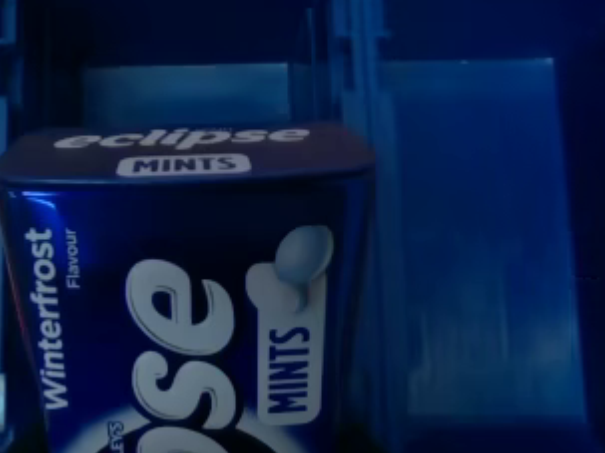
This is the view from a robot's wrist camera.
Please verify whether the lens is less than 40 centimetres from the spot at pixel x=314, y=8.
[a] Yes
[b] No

[a]

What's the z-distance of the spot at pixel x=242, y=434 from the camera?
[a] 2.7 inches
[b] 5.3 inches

[a]

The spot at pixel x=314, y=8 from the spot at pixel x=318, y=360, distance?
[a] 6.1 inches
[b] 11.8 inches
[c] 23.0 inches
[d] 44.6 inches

[a]

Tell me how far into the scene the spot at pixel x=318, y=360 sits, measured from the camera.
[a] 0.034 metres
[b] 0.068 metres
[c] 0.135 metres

[b]

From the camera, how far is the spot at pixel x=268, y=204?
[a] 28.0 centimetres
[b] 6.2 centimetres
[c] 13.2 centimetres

[b]

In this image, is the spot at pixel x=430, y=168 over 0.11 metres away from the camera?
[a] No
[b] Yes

[b]

